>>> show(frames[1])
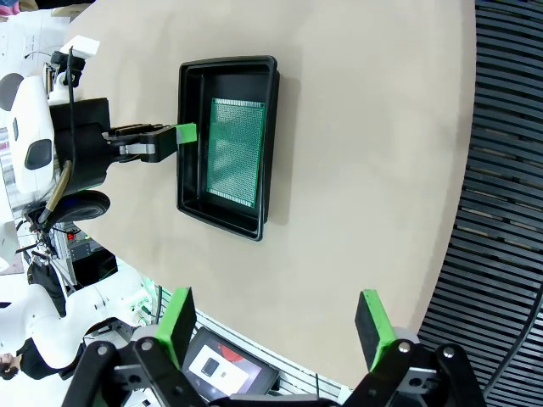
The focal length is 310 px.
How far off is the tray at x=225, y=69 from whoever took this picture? 31.5 centimeters
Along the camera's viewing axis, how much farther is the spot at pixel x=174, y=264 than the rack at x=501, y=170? 30.7 centimeters
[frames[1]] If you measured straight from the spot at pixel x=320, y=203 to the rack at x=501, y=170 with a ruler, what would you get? 17.4 centimeters
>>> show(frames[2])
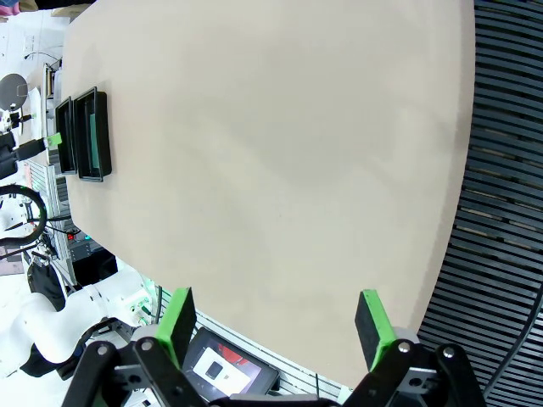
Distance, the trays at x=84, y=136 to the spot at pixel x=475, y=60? 71.2 centimeters
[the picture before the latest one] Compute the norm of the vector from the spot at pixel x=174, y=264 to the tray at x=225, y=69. 31.9 centimeters
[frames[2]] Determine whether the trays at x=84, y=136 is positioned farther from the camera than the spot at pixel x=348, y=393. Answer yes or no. yes
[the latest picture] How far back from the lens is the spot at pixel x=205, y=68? 34.2 centimeters
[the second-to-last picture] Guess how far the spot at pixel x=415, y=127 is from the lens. 22.8 centimeters
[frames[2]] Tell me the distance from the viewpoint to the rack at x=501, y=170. 17.7 centimeters
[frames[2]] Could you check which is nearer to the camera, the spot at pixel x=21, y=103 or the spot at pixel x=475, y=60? the spot at pixel x=475, y=60
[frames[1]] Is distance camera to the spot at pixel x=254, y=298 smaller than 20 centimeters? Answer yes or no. no
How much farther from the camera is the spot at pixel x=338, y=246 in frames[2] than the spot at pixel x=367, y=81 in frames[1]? 5.8 centimeters
